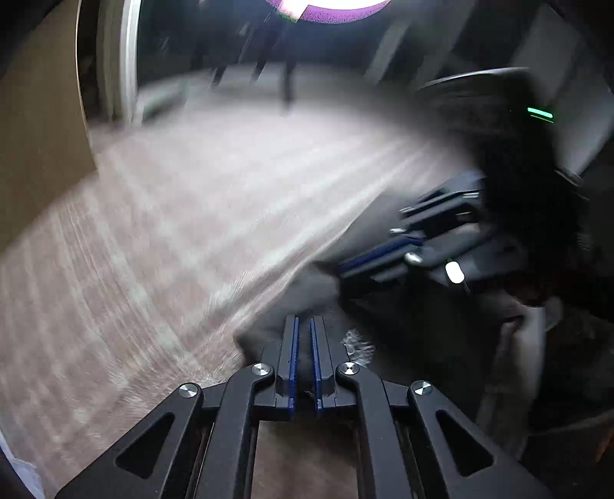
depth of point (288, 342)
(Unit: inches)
3.9
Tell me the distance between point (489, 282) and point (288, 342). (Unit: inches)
4.1
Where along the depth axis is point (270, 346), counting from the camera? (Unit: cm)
9.8
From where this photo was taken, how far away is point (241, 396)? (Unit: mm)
63
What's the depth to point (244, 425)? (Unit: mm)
51
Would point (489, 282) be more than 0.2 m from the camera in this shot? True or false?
False
